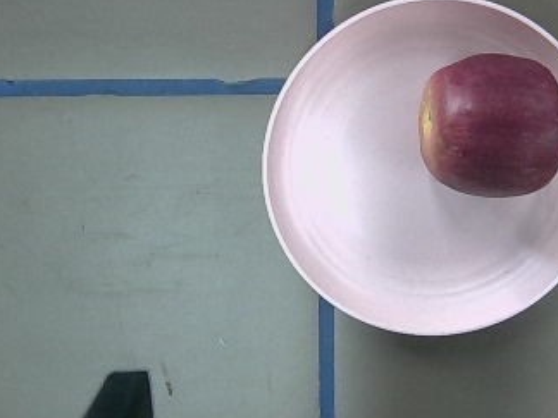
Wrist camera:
Length of the straight line joining point (78, 141) and the plate at (355, 233)? Answer in cm. Number only.
=> 17.6
Based on this photo, what's the distance between point (7, 365) and point (193, 155)? Answer in cm. Number only.
=> 18.5
Depth to point (7, 365), please. Answer in cm. Number only.
=> 53.1
Report the depth value at the plate at (355, 233). Answer in cm. Number only.
=> 48.4
Let me know the depth of point (193, 155). Answer in cm. Number only.
=> 49.1
At what distance from the camera does point (78, 141) appear? Answer in cm. Number only.
=> 49.5
